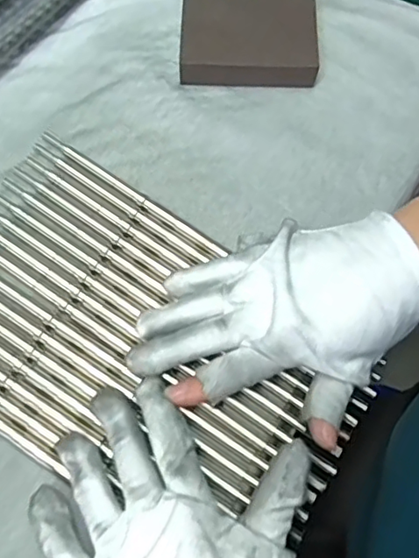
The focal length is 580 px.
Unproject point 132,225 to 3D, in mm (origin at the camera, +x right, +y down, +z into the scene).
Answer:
(-49, -35, 368)

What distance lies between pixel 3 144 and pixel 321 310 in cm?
24.6

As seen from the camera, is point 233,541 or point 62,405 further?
point 62,405

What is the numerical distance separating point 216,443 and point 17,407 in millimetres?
112

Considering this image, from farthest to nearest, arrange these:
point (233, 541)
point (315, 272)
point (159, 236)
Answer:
point (159, 236) → point (315, 272) → point (233, 541)

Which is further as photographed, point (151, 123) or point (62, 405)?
point (151, 123)

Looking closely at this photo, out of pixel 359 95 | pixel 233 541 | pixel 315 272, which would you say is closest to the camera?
pixel 233 541

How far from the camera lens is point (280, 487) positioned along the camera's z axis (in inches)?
11.20

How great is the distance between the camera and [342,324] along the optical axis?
29.8 cm

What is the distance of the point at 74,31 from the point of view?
418 mm

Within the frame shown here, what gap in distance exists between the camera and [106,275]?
35.7cm

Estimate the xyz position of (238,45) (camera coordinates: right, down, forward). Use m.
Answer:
(0.020, -0.161, 0.381)

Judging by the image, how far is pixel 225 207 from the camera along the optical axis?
378 mm

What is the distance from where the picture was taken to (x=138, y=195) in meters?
0.374

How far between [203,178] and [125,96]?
0.277 feet

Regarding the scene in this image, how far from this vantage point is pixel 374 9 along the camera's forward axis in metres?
0.416

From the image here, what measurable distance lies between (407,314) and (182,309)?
0.122m

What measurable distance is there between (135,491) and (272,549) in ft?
0.233

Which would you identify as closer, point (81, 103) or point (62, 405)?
point (62, 405)

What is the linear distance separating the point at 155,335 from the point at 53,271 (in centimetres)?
8.0

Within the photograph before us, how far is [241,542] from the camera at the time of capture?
278mm

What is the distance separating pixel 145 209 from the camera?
0.371 meters

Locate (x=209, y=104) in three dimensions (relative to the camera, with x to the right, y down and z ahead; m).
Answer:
(0.000, -0.124, 0.397)
